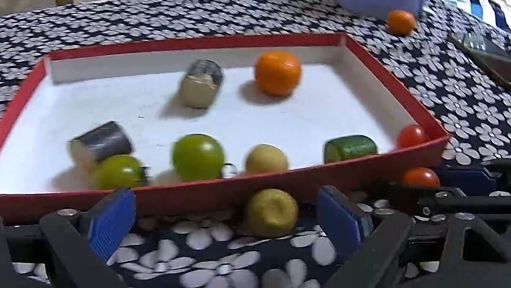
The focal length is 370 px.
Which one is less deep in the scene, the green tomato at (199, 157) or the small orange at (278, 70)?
the green tomato

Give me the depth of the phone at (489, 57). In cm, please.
41.8 centimeters

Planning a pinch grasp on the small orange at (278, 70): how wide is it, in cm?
4.2 centimeters

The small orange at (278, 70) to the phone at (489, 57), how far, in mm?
338 millimeters

